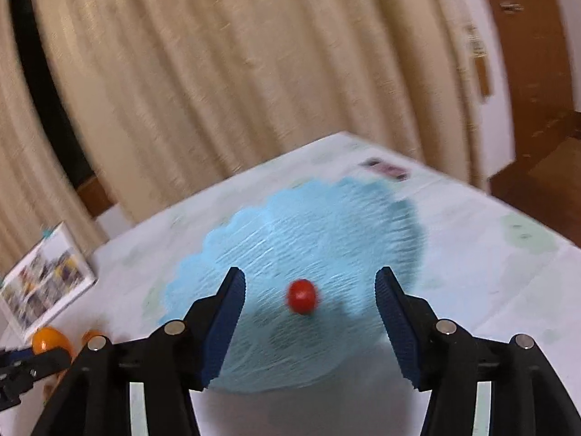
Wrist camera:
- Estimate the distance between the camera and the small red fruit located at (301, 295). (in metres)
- It's roughly 0.201 meters from the lens.
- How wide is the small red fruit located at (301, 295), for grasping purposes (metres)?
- That'd be about 0.023 meters.
